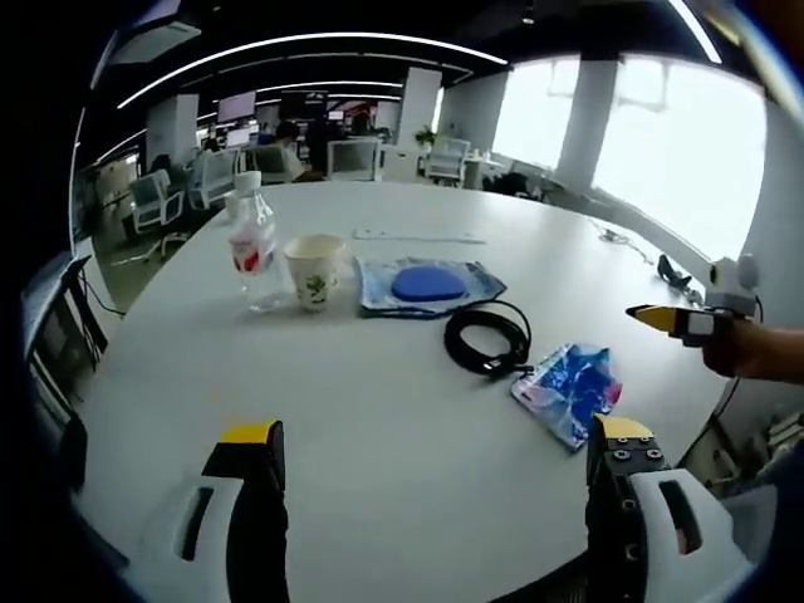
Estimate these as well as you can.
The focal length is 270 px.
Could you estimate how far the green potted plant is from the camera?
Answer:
120.2in.
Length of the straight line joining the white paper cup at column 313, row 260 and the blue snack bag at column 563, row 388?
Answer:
12.4in.
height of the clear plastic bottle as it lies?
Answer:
6.6in.
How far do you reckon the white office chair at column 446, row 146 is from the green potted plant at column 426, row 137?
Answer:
18.4in.
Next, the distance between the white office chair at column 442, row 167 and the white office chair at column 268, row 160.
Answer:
80.7in.
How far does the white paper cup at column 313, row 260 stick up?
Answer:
3.1in.
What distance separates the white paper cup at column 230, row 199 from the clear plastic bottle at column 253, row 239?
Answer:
17.0in.
